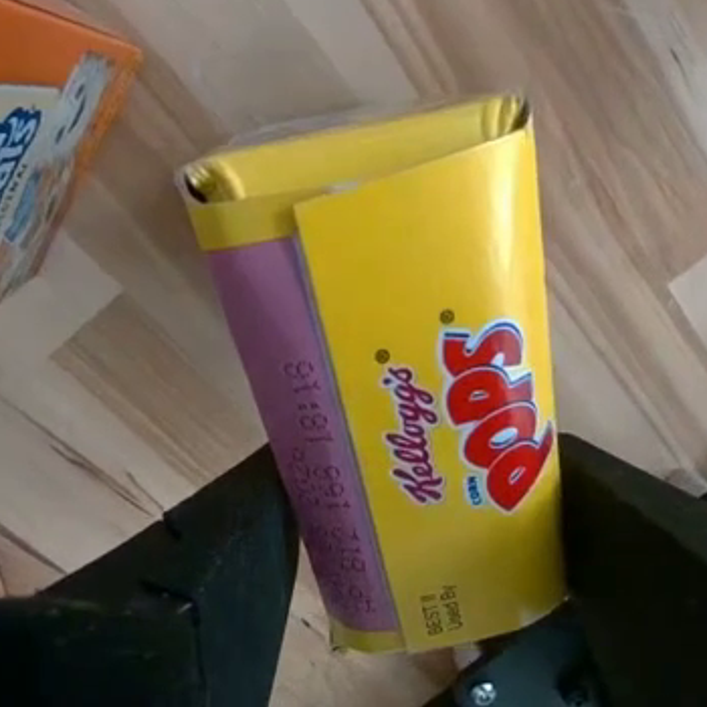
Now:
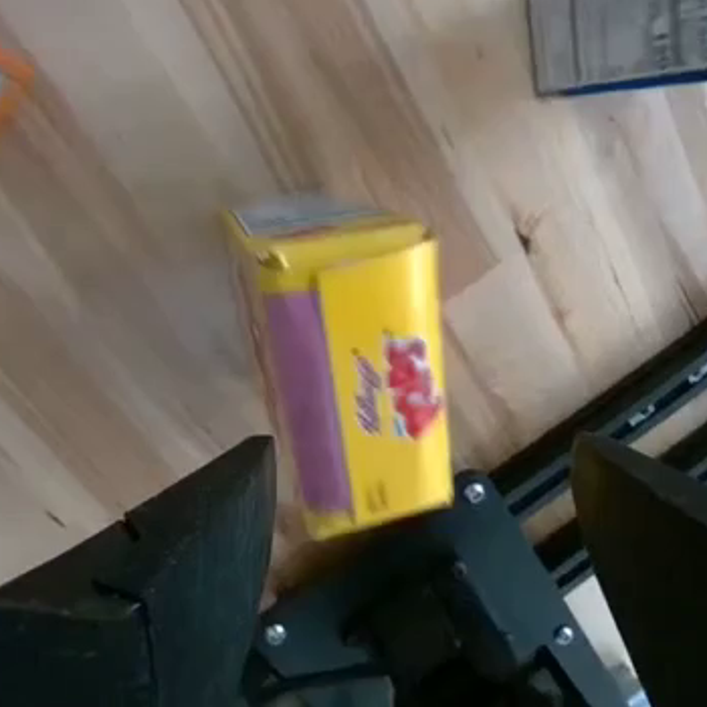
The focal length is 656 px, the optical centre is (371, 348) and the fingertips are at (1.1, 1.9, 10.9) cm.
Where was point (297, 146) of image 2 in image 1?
[470, 88]
